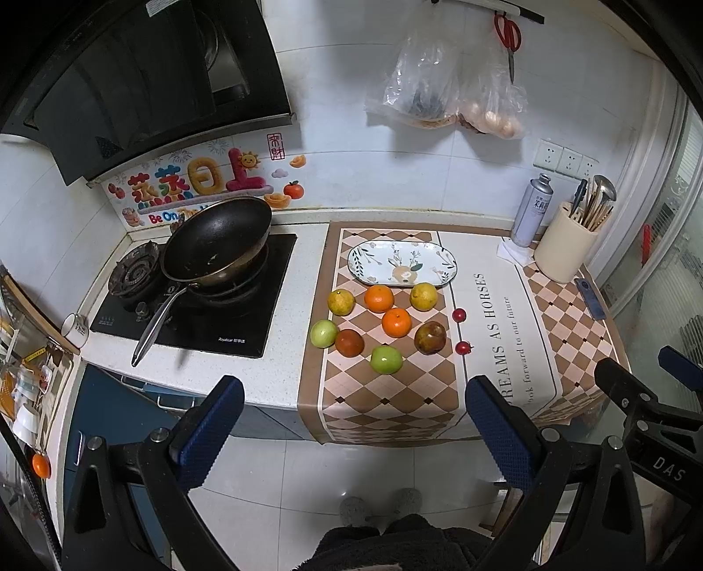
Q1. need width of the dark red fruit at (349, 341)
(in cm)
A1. approximately 5.9 centimetres

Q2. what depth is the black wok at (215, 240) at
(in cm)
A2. approximately 67.3 centimetres

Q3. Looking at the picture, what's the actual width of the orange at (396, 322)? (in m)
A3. approximately 0.061 metres

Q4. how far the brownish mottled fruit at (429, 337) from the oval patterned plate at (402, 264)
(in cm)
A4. approximately 24.6 centimetres

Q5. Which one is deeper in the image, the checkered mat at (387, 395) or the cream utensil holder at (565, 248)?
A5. the cream utensil holder

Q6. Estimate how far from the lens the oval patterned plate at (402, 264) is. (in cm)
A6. approximately 67.8 centimetres

